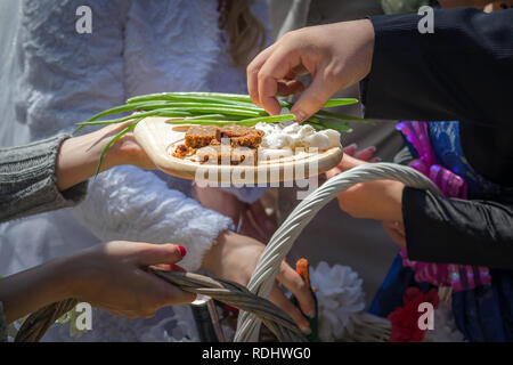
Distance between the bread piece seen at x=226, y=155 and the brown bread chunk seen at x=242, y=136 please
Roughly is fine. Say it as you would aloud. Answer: fifty-five millimetres
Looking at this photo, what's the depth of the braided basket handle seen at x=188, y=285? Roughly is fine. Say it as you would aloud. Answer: nine hundred fifty-seven millimetres
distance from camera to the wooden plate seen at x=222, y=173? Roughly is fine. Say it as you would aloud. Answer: eight hundred fifty-two millimetres
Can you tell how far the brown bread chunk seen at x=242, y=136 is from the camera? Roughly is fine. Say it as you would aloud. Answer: nine hundred twenty-one millimetres
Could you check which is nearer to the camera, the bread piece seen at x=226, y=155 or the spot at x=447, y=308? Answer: the bread piece seen at x=226, y=155
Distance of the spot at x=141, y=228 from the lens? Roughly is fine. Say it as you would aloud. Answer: one thousand two hundred fifty-nine millimetres
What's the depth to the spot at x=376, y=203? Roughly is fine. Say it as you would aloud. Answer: one thousand two hundred eighty-nine millimetres
